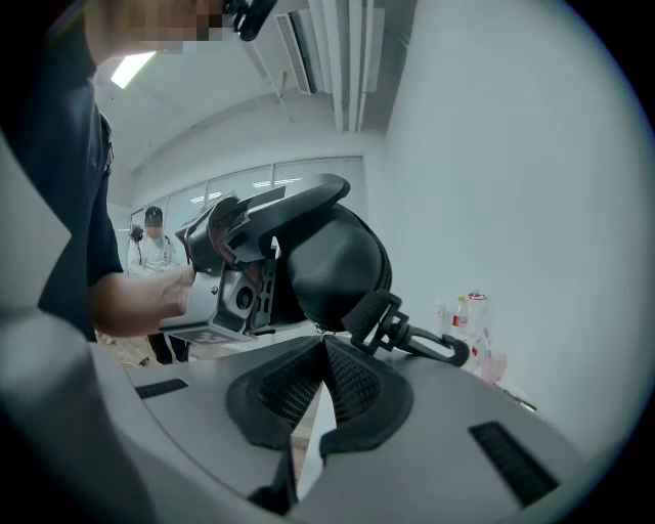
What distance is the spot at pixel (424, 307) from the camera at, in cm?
88.3 cm
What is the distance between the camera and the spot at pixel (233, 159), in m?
1.837 m
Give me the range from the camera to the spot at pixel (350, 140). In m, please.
1.607 m
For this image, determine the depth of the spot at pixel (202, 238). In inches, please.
4.1 in
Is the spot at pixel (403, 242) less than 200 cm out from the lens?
yes
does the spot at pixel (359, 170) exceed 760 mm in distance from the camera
yes
